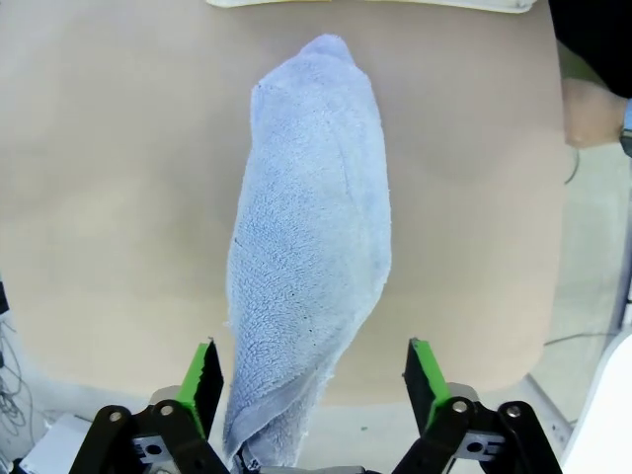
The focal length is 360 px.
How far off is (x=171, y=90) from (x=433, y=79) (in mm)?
209

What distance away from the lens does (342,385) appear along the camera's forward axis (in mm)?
311

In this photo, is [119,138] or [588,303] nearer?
[119,138]

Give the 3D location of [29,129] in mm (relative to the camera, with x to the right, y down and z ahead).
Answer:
(-294, -117, 266)

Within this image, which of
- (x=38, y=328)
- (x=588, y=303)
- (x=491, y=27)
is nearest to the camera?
(x=491, y=27)

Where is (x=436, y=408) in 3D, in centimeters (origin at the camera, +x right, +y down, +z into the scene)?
(3.6, 4.9, 9.6)

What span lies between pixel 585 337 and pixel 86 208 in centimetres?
180.0

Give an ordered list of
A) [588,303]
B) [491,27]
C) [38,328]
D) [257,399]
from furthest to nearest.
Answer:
1. [588,303]
2. [38,328]
3. [491,27]
4. [257,399]

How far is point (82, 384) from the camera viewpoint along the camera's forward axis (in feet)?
1.085

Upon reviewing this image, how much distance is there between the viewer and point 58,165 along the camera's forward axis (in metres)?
0.274

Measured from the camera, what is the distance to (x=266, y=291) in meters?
0.137

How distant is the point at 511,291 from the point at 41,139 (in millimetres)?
468

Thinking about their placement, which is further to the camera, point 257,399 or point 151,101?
point 151,101

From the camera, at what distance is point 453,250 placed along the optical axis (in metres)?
0.279

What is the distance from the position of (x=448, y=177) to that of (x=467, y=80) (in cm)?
8.1

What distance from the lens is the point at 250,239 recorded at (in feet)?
0.520

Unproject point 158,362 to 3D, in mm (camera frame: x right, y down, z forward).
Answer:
(-155, 116, 315)

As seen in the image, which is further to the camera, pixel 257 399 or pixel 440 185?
pixel 440 185

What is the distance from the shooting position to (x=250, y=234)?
160 mm

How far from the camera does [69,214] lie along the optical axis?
0.932ft

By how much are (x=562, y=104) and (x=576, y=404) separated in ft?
6.008

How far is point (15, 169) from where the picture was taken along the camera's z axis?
27.6 cm

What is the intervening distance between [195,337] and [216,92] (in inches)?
8.34
